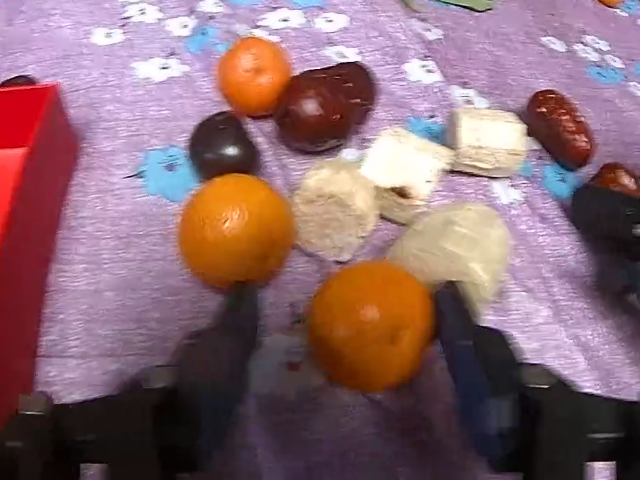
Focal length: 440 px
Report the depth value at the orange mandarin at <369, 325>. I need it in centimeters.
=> 10.3
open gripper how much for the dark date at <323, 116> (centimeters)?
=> 3.0
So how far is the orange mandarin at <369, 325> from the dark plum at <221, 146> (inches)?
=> 3.3
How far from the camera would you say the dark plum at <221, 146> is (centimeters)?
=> 15.0
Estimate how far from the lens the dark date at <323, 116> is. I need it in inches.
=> 6.3
